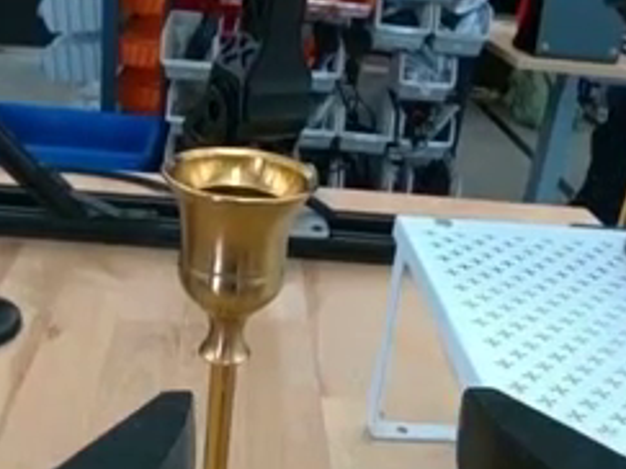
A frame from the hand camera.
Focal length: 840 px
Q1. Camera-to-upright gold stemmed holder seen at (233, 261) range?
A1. Estimated at 17.4cm.

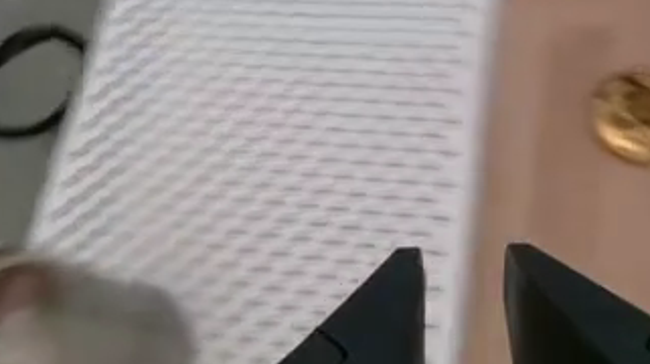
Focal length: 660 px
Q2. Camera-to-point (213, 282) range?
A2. Estimated at 30.9cm.

